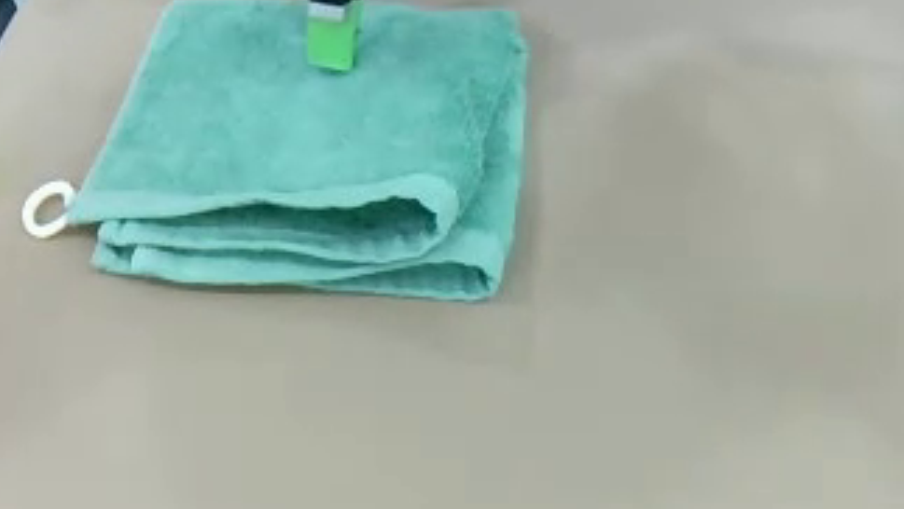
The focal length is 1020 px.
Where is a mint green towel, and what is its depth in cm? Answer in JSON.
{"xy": [256, 169], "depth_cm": 44.8}
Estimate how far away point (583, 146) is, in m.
0.468
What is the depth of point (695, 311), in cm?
41.4
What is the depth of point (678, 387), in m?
0.394
